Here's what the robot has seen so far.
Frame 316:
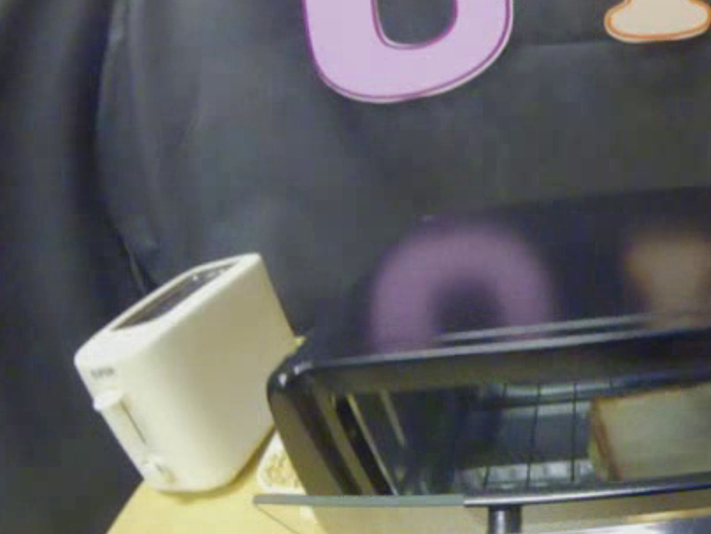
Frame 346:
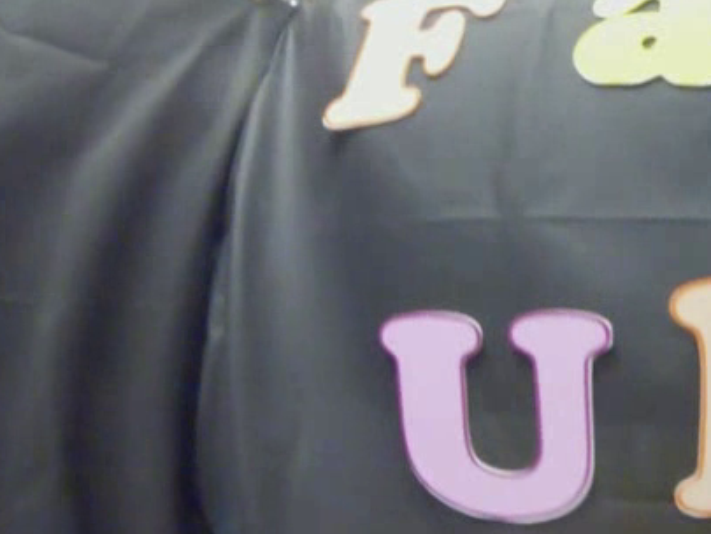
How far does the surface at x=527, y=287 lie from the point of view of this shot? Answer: 680 mm
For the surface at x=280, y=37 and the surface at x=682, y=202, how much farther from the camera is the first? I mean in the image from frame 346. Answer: 533 mm
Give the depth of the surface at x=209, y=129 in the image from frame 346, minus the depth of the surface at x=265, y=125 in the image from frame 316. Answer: 280 mm
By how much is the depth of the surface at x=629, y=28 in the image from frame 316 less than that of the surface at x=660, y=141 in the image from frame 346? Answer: 91 mm
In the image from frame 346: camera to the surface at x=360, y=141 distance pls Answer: 896 mm
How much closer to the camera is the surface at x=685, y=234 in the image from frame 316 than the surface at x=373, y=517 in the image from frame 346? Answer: 508 mm
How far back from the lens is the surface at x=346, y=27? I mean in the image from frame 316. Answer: 680 mm
